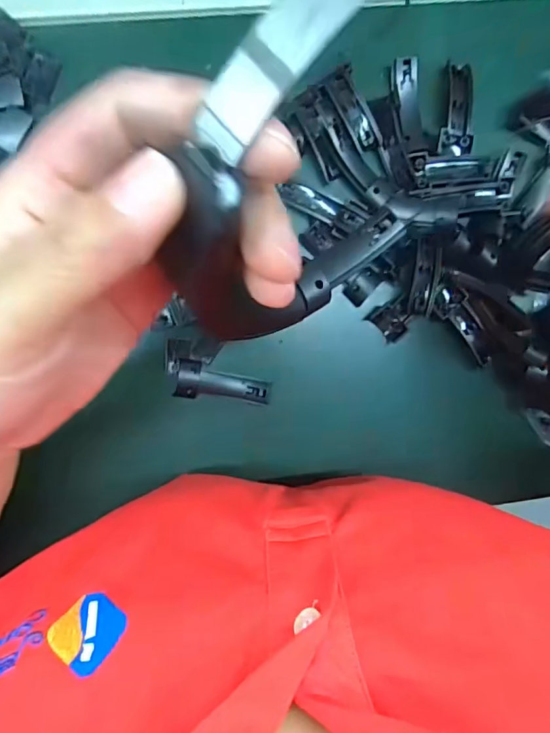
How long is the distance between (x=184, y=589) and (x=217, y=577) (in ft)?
0.045

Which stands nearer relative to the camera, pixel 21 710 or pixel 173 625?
pixel 21 710

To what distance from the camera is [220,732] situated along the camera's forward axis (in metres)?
0.149

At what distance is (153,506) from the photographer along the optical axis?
0.246 m

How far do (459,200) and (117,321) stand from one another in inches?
10.34

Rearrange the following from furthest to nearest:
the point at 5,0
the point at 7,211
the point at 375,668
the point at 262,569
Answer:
1. the point at 5,0
2. the point at 262,569
3. the point at 375,668
4. the point at 7,211

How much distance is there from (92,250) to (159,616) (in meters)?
0.142

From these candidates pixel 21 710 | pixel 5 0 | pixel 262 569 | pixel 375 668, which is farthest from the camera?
pixel 5 0

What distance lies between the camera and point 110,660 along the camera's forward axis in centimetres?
17.8

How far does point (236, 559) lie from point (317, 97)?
0.916 ft

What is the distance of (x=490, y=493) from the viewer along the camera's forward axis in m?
0.372

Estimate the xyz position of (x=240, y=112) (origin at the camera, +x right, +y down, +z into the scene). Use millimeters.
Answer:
(-22, -162, 325)

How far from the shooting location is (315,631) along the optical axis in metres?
0.186

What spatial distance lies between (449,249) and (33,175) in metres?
0.280

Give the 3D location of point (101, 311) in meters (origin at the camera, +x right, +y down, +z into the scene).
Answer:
(-0.058, -0.019, 0.172)

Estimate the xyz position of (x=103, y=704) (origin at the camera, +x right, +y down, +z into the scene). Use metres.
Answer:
(-0.056, 0.110, 0.166)

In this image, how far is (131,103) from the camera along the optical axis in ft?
0.378

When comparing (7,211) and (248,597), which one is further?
(248,597)

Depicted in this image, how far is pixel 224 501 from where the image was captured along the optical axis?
24.0cm

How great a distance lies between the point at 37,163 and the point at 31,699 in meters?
0.163

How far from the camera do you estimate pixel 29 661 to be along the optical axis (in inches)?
6.86

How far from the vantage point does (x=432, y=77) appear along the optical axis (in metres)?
0.338

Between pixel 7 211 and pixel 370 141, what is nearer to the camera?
pixel 7 211
